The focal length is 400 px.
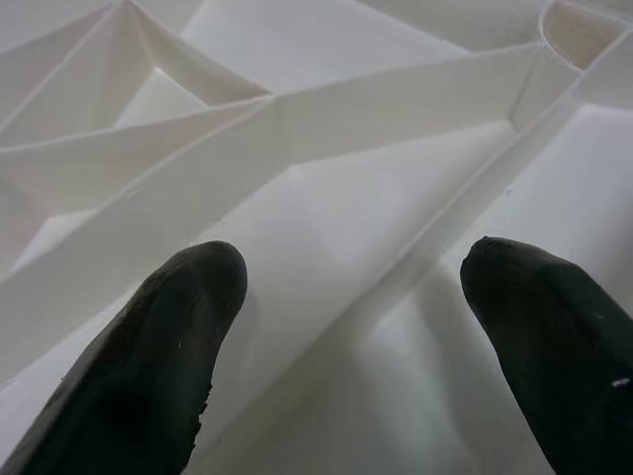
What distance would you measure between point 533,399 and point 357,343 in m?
0.051

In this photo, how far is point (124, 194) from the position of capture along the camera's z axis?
117mm

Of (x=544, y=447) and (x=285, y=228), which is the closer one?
(x=544, y=447)

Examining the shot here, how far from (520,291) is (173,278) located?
0.066 meters

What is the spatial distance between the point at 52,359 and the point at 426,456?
0.110 meters

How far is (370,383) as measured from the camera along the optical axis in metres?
0.111

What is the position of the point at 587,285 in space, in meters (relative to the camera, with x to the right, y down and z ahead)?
(0.046, 0.009, 0.069)

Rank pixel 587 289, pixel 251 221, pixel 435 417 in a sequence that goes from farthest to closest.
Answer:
pixel 251 221 > pixel 435 417 > pixel 587 289

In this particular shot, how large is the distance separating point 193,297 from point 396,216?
0.278 feet

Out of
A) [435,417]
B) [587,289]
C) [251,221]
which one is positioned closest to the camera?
[587,289]

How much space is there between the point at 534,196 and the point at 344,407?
93 millimetres

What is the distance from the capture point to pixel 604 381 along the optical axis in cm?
5.8

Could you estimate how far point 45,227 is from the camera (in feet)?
0.467

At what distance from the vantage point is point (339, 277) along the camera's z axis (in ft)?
0.429

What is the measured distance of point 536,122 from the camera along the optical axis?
0.452 ft

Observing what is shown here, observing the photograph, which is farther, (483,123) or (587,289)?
(483,123)

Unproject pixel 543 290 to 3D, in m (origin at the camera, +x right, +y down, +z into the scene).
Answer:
(0.039, 0.010, 0.070)

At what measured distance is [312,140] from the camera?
152 millimetres

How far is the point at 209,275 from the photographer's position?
8.4cm

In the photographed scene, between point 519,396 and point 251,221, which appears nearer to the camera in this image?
point 519,396

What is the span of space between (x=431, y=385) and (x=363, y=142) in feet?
0.299

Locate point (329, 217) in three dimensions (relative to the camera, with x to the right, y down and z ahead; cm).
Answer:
(0.3, -0.6, 14.3)

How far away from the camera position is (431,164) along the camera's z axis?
149mm
